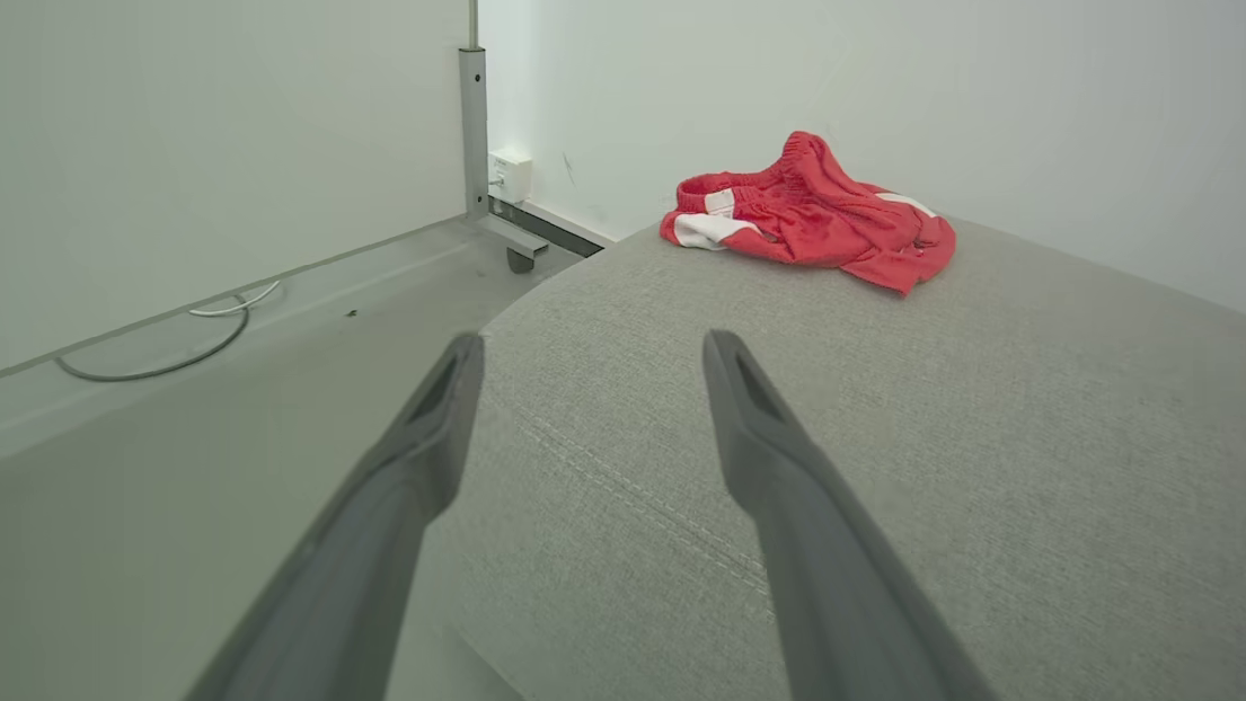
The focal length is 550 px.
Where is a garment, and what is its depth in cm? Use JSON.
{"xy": [794, 215], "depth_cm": 42.4}
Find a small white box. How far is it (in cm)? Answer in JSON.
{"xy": [509, 165], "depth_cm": 108.1}
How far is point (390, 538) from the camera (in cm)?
7.0
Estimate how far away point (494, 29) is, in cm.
101.9
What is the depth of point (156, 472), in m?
0.584
